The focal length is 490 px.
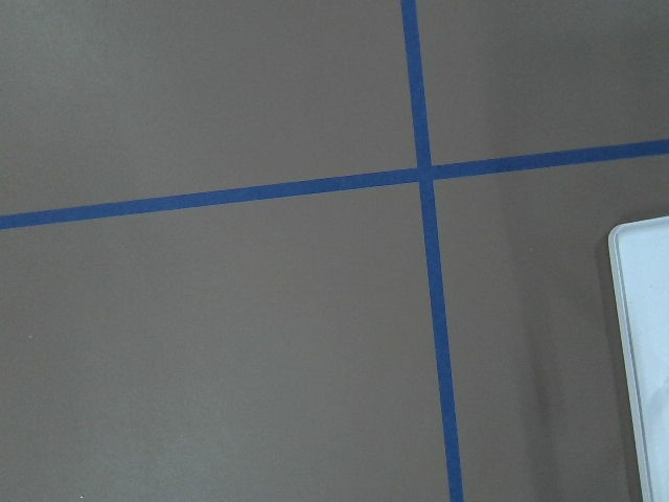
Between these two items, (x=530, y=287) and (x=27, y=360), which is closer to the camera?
(x=530, y=287)

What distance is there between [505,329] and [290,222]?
0.563ft

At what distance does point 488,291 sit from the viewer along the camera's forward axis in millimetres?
345

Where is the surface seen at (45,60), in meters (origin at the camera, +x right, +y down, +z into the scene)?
(-0.209, -0.140, 0.350)

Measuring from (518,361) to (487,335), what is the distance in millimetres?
29

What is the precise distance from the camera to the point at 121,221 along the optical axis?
35.6 cm

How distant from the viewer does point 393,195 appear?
1.127 feet

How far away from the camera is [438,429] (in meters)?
0.354

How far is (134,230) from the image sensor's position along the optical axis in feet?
1.167

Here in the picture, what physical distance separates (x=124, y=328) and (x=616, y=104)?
15.09 inches

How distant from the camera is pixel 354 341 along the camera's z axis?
0.353 m

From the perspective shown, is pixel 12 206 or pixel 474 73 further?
pixel 12 206

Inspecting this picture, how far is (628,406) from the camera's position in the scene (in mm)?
345

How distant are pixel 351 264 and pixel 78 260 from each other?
0.662 ft

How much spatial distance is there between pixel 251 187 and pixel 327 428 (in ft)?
0.605

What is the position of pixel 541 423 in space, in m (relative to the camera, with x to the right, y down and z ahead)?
(0.149, 0.122, 0.349)

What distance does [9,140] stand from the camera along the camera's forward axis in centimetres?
35.6

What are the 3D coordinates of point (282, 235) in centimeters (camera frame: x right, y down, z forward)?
(-3.8, -1.3, 35.0)

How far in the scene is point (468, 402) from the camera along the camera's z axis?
0.351 metres

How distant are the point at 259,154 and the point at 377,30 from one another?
0.118 meters
